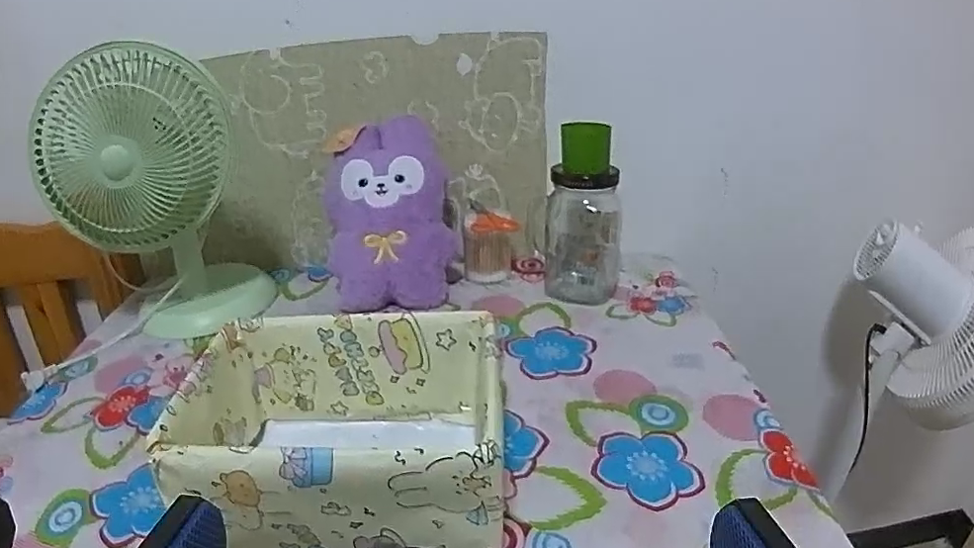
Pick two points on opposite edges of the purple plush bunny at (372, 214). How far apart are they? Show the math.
Real span ≈ 12.3 cm
Opposite edges: (329, 217), (442, 210)
Span in pixels = sqrt((442 - 329)^2 + (217 - 210)^2) = 113 px
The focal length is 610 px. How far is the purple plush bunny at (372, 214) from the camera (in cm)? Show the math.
Distance from the camera = focal length * real span / span in pixels = 610 * 12.3 / 113 = 66.4 cm
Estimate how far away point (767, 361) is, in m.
0.83
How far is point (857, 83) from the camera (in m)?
0.64
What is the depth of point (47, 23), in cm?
60.3
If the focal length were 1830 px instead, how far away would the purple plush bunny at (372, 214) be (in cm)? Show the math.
Distance from the camera = focal length * real span / span in pixels = 1830 * 12.3 / 113 = 199.2 cm
